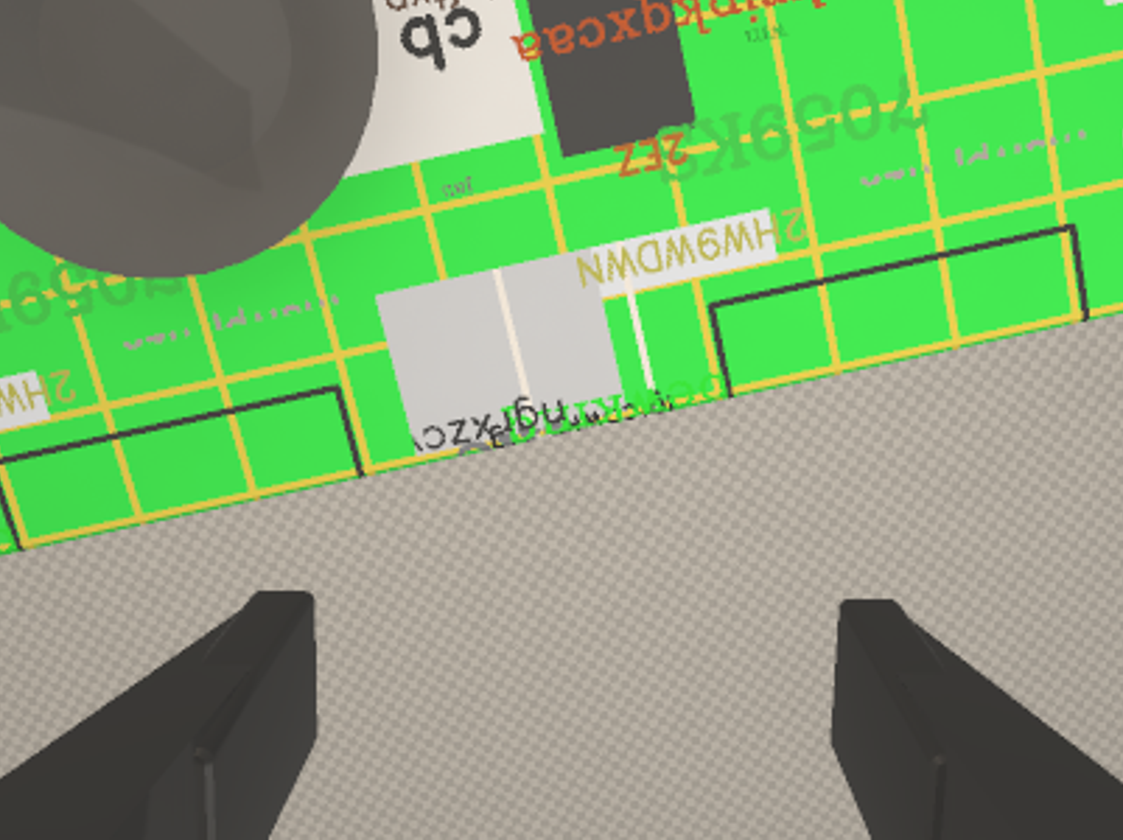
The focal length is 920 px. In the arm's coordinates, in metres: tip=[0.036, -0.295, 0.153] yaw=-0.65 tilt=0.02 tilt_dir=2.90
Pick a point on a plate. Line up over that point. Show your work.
Plate: pixel (138, 32)
Where the gripper would land: (597, 347)
Offset right in the image ≈ -0.148 m
Offset up in the image ≈ 0.099 m
Image right, in the arm's axes = (cos(yaw), sin(yaw)) = (cos(-0.65), sin(-0.65)) = (0.796, -0.605)
Image up, in the arm's axes = (-sin(yaw), cos(yaw)) = (0.605, 0.796)
Move = offset right * image right + offset up * image up = -0.148 * (0.796, -0.605) + 0.099 * (0.605, 0.796) = (-0.058, 0.168) m
New position = tip + move = (0.036, -0.295) + (-0.058, 0.168) = (-0.022, -0.127) m
Length of the move = sqrt((-0.058)^2 + 0.168^2) = 0.178 m
Lined up to begin with (within 0.02 m)? 0.178 >= 0.02, so no
